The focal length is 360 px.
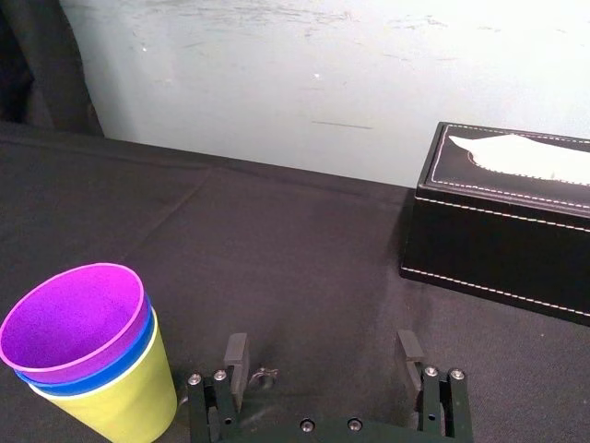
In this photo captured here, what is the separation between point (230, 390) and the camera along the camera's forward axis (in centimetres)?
14.7

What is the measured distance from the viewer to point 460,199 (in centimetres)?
25.7

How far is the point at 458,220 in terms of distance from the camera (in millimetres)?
266

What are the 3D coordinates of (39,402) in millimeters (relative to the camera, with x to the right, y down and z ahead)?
(-178, 120, 246)

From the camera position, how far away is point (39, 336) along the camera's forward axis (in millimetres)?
181

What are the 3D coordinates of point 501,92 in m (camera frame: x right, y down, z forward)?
(0.319, -0.211, 0.565)

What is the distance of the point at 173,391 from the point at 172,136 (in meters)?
0.787

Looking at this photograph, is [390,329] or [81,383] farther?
[390,329]

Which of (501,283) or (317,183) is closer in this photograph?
(501,283)

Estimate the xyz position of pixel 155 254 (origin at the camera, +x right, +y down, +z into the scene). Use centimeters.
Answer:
(-14.3, 2.7, 36.0)

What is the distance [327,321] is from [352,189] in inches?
7.68

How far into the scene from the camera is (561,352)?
0.259 m

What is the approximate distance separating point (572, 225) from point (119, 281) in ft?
0.921

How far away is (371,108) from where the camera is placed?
0.664m

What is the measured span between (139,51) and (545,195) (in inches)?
32.95

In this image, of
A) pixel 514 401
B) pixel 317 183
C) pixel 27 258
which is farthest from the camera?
pixel 317 183

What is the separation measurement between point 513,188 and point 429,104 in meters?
0.415

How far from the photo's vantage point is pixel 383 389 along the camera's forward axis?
0.245 m

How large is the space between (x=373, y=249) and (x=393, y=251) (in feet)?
0.060

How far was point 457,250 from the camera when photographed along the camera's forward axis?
0.283 m

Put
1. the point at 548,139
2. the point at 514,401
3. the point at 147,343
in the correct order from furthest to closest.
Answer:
the point at 548,139 → the point at 514,401 → the point at 147,343

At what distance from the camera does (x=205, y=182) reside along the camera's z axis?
1.529 ft

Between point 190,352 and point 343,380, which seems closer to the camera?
point 343,380
